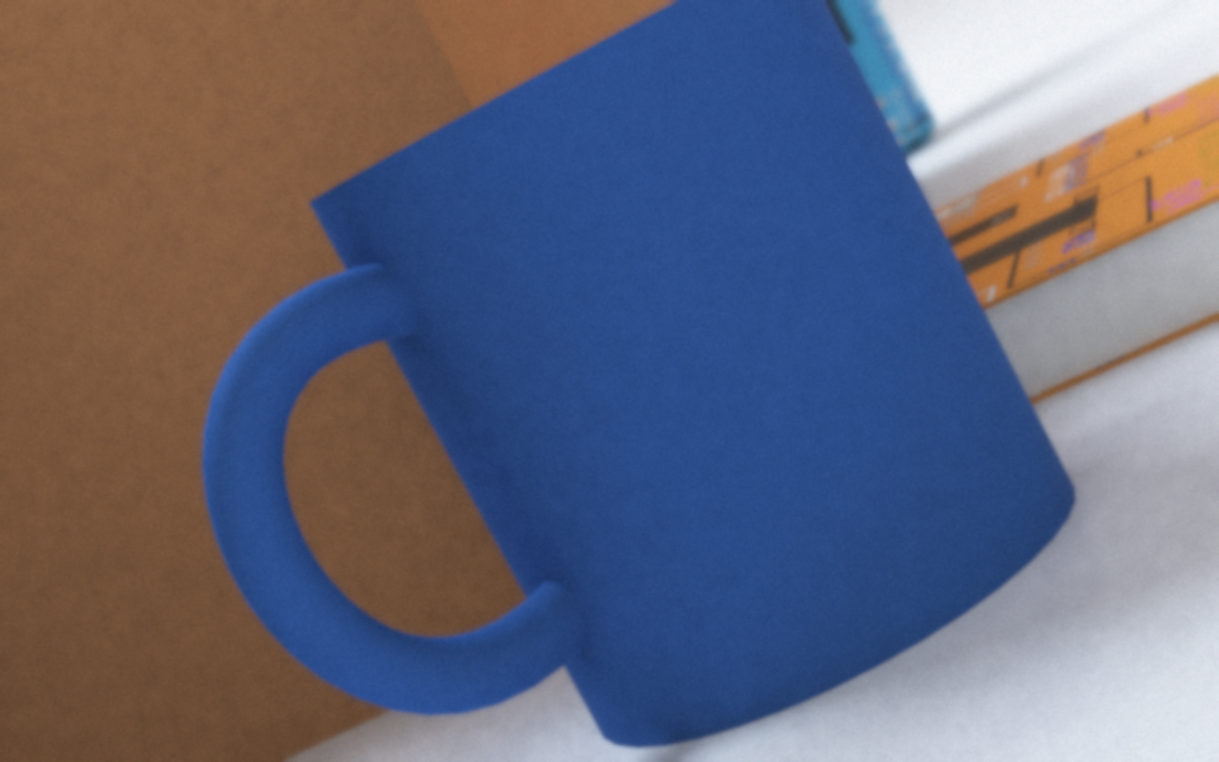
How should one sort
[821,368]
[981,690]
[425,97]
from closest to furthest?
1. [981,690]
2. [821,368]
3. [425,97]

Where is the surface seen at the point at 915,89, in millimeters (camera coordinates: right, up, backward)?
(116, 111, -836)

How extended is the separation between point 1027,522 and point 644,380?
0.06 m

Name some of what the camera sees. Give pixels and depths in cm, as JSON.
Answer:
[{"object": "mug", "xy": [658, 387], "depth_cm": 27.0}]

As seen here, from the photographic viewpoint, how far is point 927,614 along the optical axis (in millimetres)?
276

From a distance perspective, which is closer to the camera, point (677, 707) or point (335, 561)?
point (677, 707)

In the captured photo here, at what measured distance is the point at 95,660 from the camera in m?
0.40

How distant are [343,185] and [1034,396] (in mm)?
135

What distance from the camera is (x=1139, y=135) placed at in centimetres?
44.9

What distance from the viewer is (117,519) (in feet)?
1.28

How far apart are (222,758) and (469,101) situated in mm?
128

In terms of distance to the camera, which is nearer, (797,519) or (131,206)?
(797,519)

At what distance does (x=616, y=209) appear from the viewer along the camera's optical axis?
0.876 ft

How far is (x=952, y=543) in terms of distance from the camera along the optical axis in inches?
10.92

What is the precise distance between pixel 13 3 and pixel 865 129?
0.535ft

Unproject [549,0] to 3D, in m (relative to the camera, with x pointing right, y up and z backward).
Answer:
(-0.012, 0.078, -0.455)

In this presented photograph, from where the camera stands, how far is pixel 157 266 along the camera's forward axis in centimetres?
37.9

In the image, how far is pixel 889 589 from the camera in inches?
10.80
